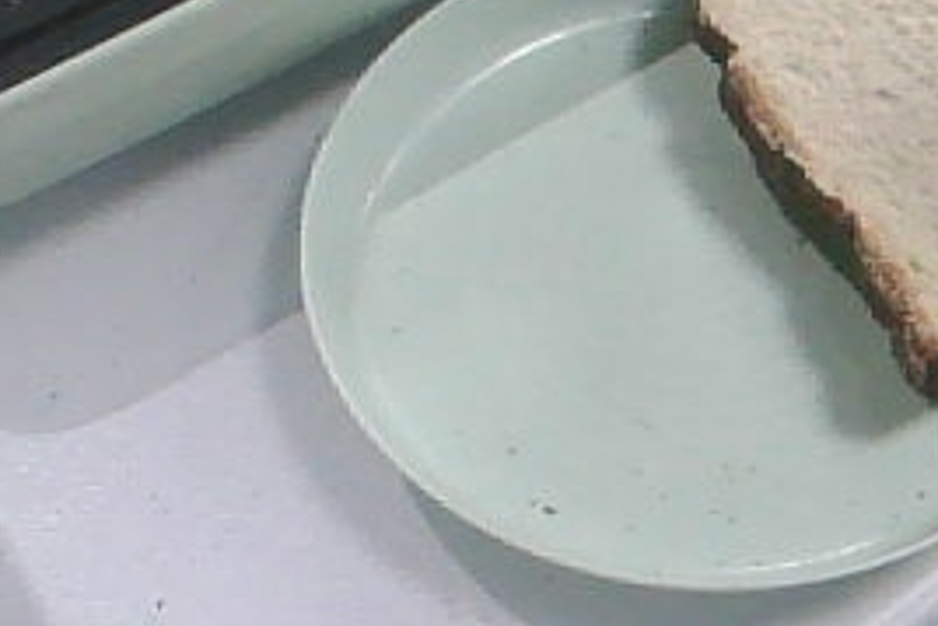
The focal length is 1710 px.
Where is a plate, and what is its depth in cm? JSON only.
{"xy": [575, 319], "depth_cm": 39.1}
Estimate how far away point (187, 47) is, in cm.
37.5
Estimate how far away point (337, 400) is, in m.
0.386
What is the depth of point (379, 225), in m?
0.400
